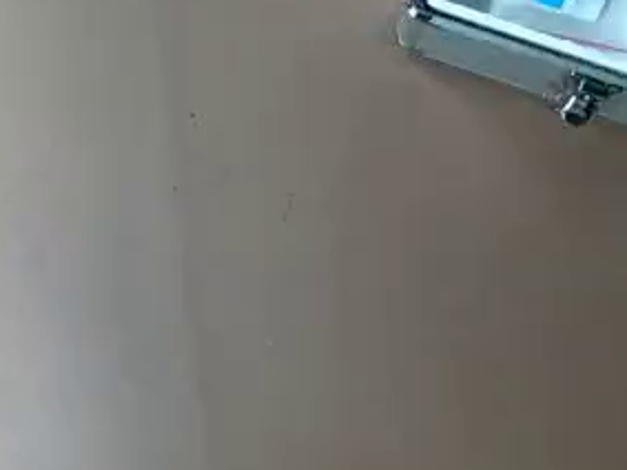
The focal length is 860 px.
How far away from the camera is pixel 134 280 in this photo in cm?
64.6

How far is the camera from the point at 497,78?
24.10 inches

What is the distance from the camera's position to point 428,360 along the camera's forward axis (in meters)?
0.637

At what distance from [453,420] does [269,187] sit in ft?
0.728

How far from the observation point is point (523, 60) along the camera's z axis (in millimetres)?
541

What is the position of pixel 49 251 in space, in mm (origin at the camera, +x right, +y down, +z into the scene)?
(-197, 13, 649)

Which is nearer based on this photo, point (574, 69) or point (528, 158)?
point (574, 69)

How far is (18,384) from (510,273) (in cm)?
38.1

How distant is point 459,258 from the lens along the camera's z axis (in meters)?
0.633

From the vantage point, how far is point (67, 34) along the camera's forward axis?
2.107 feet

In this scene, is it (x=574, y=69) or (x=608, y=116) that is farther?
(x=608, y=116)

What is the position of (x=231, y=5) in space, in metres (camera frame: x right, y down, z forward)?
(-0.059, -0.165, 0.635)

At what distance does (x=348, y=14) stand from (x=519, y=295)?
0.240 m

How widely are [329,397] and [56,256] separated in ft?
0.757

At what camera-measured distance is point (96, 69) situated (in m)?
0.642

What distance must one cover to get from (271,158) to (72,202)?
0.153 meters

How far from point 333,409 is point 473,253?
15.6 cm

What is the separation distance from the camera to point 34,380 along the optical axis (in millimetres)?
653

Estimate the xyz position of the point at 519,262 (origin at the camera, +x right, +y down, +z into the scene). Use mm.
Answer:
(152, 21, 631)

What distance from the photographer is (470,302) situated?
0.634 metres
